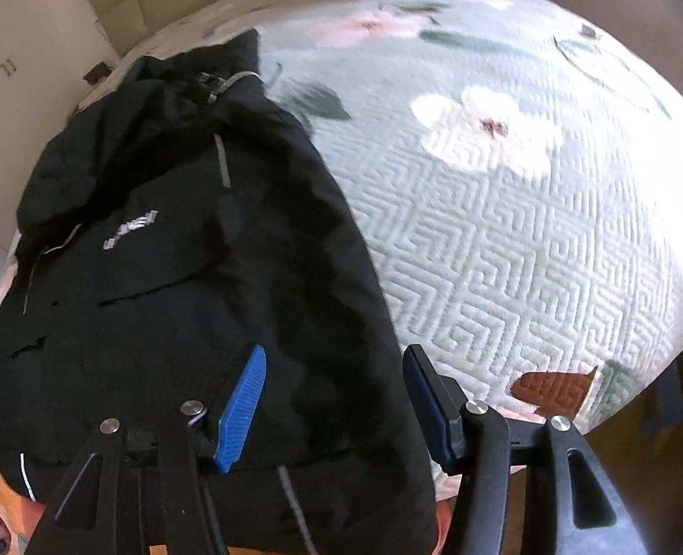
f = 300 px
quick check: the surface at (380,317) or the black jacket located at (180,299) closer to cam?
The surface at (380,317).
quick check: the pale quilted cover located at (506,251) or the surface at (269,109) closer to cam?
The pale quilted cover located at (506,251).
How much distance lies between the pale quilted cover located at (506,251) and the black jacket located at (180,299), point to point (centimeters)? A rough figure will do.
24 cm.
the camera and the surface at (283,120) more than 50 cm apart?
Nope.
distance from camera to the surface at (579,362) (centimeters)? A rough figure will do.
15 cm.
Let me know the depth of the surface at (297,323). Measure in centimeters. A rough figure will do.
18 cm.
